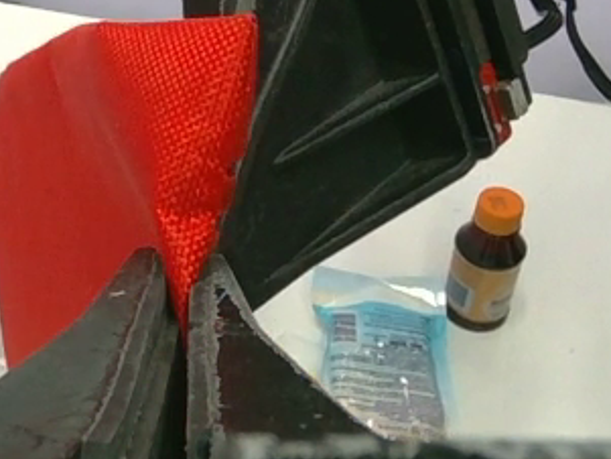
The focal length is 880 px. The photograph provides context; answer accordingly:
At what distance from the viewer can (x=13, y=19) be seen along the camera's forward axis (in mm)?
882

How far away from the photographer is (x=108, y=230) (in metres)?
0.151

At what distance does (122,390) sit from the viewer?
0.086m

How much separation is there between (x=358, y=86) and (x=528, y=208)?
1.737 feet

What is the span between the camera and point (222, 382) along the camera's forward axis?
89 millimetres

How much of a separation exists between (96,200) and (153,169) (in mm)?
32

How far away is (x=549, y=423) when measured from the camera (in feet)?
1.849

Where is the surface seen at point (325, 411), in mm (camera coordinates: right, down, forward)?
(2, 16, 82)

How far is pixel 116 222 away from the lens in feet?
0.484

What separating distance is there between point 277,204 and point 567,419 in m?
0.432

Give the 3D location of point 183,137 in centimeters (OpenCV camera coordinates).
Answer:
(-1.8, -1.3, 12.6)

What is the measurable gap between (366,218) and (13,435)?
140mm

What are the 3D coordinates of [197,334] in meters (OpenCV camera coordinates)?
(-0.013, 0.012, 0.103)

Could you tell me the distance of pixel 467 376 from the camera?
584 millimetres

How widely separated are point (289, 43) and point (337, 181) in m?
0.034

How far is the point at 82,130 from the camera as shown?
15.8 cm

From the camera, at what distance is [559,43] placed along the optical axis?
2.712 ft

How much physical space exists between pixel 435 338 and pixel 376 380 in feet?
0.199
